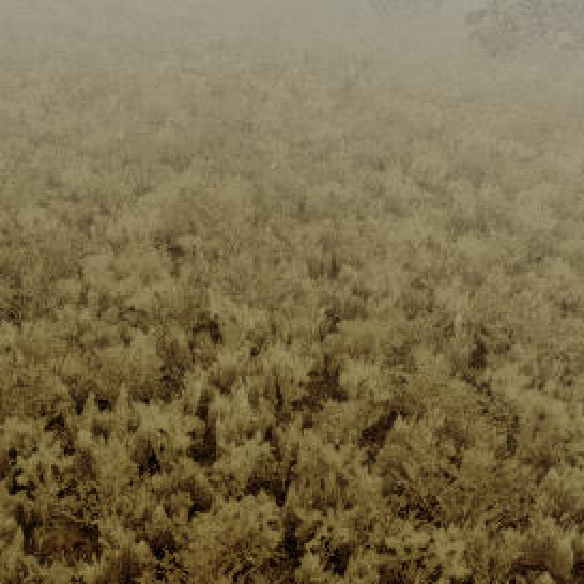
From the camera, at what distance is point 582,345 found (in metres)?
6.21

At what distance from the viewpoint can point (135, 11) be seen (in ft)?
76.0

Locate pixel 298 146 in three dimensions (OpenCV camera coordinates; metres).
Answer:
(0.03, -2.50, 11.91)

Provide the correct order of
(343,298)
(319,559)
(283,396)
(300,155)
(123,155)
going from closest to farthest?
1. (319,559)
2. (283,396)
3. (343,298)
4. (123,155)
5. (300,155)

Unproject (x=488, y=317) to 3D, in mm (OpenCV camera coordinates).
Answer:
(1753, 236, 6672)

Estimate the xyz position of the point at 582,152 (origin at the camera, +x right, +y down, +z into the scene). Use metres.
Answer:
(4.23, -2.08, 11.04)

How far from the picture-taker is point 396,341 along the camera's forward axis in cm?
605

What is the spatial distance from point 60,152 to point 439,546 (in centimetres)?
859

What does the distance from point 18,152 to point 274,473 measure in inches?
274

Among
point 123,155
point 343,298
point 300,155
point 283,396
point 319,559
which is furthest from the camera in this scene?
point 300,155

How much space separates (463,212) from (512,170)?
1.33 metres

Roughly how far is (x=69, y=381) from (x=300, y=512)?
2.22 meters

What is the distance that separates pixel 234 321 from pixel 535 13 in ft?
56.3

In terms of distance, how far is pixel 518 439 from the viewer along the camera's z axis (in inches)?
202

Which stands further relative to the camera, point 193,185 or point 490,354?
point 193,185

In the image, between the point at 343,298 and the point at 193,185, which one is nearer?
the point at 343,298

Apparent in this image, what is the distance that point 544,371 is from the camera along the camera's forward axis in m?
6.19

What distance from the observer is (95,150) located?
1020cm

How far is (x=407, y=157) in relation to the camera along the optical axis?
1110 centimetres

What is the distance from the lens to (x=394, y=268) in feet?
23.4

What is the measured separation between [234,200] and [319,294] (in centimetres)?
233

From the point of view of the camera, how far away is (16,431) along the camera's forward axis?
177 inches

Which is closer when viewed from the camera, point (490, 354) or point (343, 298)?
point (490, 354)
